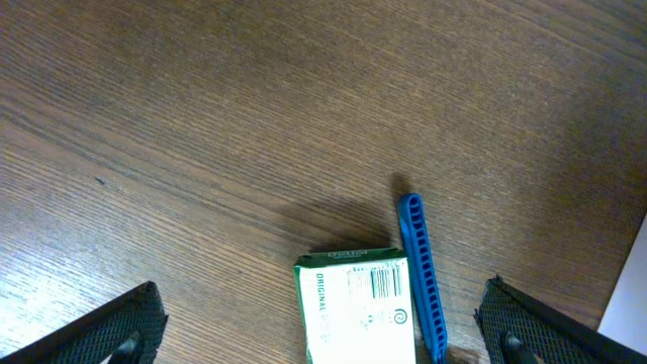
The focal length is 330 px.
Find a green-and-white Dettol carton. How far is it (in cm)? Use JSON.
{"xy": [354, 292], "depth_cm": 15.5}
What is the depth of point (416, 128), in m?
0.183
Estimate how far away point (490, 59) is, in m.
0.182
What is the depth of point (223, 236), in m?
0.183
